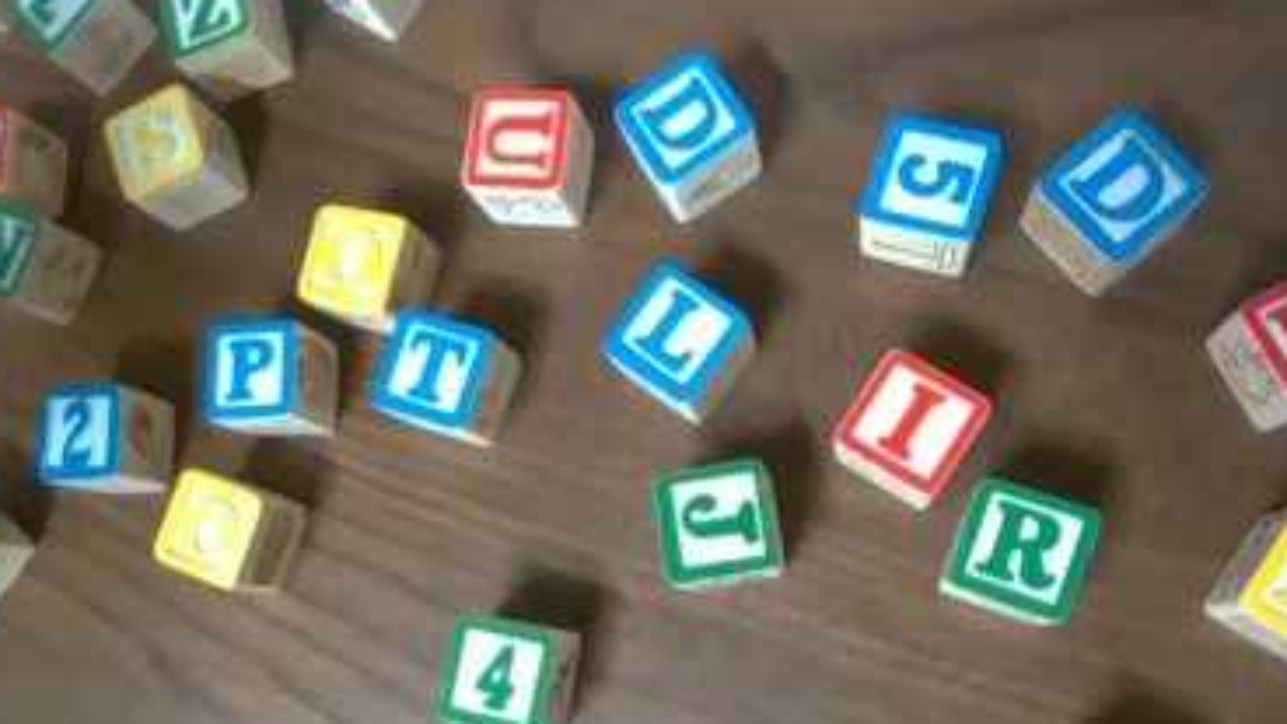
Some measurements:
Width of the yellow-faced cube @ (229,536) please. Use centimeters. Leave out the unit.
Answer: 3.9
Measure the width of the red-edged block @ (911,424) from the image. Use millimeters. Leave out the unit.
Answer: 30
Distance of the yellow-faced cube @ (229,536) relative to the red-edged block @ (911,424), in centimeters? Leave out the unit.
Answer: 19.8
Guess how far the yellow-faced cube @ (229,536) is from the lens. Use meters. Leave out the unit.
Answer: 0.341
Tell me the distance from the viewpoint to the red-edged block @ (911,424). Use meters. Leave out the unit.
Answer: 0.292
